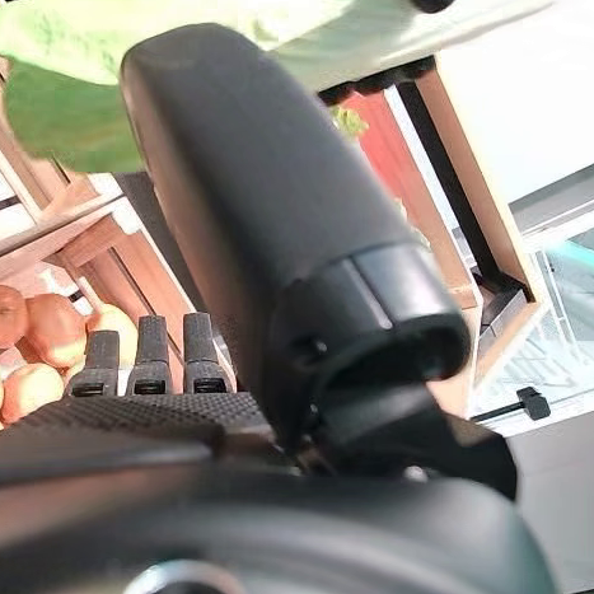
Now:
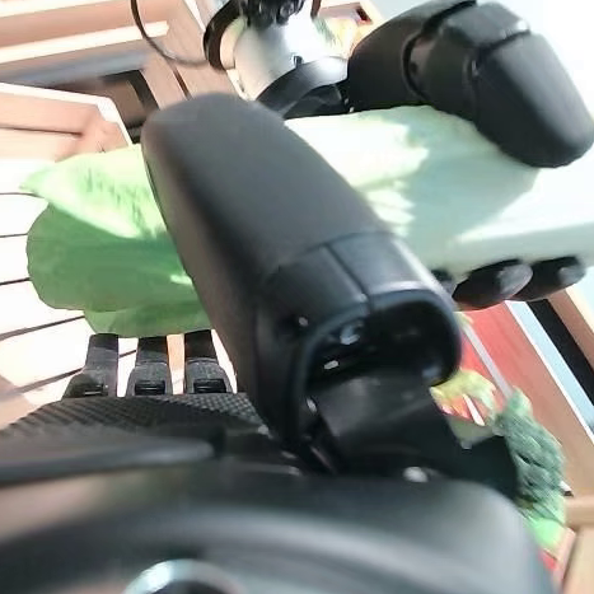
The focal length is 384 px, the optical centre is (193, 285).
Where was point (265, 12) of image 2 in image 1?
out of view
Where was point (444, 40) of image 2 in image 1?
out of view
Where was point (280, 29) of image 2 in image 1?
out of view
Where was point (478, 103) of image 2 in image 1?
out of view
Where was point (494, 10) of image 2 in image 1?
out of view
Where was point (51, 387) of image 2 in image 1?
out of view
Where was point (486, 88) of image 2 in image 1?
out of view
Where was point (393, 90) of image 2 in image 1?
out of view
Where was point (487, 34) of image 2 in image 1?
out of view
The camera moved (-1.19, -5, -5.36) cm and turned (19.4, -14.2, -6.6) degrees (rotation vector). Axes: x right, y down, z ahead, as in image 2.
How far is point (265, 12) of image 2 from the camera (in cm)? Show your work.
In image 1: out of view, so can't triangulate
Depth by eye ~ 20.7 cm
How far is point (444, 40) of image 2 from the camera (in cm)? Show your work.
In image 1: out of view, so can't triangulate
Depth by eye ~ 13.4 cm
